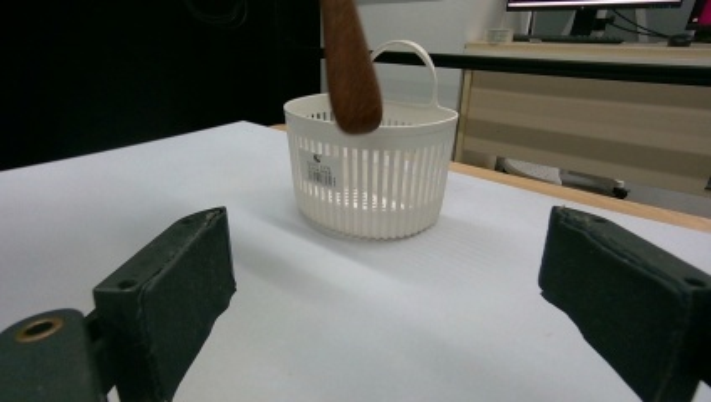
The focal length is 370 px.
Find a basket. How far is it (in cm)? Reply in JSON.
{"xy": [369, 176], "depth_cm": 28.4}
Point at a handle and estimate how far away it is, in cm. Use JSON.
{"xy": [391, 44], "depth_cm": 34.3}
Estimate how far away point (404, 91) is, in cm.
158.1
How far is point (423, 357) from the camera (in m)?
0.203
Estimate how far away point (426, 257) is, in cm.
29.4
